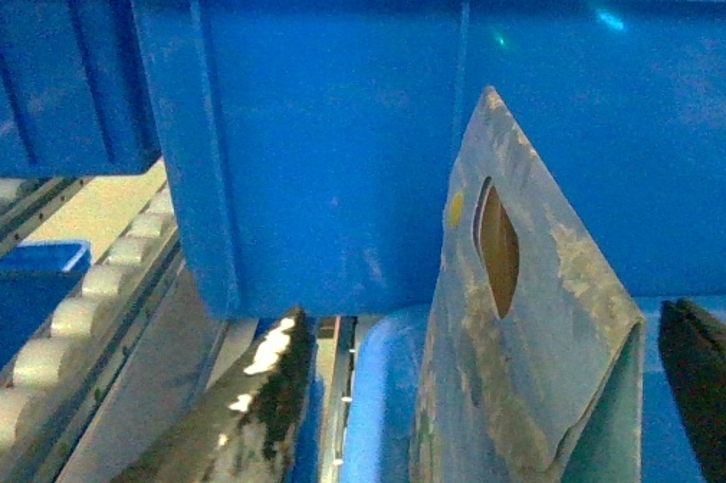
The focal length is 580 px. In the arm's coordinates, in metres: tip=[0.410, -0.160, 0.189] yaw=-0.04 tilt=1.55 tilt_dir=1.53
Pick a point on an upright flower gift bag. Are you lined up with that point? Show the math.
Upright flower gift bag: pixel (519, 327)
Spot straight below the gripper: (471, 473)
Error right in the image ~ 0.009 m
Error up in the image ~ 0.012 m
Image right, in the arm's axes = (cos(yaw), sin(yaw)) = (cos(-0.04), sin(-0.04)) = (0.999, -0.040)
Image up, in the arm's axes = (-sin(yaw), cos(yaw)) = (0.040, 0.999)
Move = error right * image right + error up * image up = 0.009 * (0.999, -0.040) + 0.012 * (0.040, 0.999) = (0.009, 0.012) m
New position = tip + move = (0.410, -0.160) + (0.009, 0.012) = (0.419, -0.148) m
Length of the move = sqrt(0.009**2 + 0.012**2) = 0.015 m
Lined up (within 0.02 m)? 0.015 < 0.02, so yes
